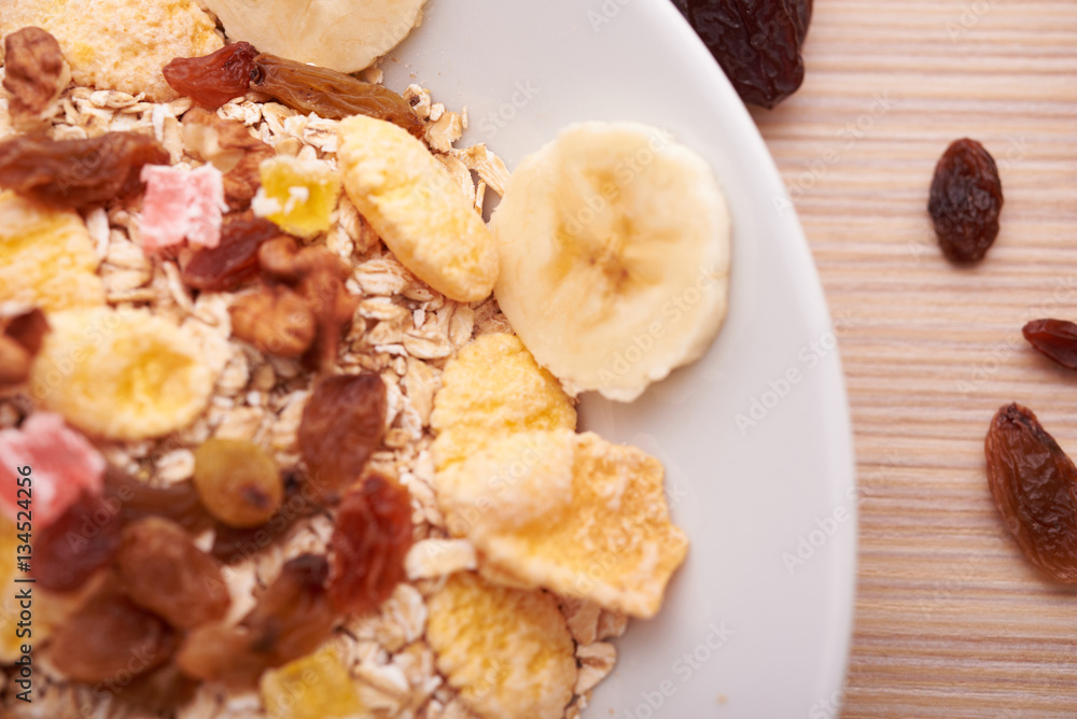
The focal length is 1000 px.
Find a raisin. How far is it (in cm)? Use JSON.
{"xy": [331, 94], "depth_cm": 12.3}
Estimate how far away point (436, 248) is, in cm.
11.3
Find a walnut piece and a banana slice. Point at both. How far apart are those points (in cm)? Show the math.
Walnut piece: pixel (227, 153), depth ≈ 11.6 cm
Banana slice: pixel (613, 256), depth ≈ 11.8 cm
Gap across the image ≈ 4.6 cm
Depth gap = 11.8 - 11.6 = 0.2 cm
Total distance = √(gap across the image² + depth gap²) = √(4.6² + 0.2²) = 4.6 cm
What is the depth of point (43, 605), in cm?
10.2
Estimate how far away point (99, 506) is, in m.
0.102
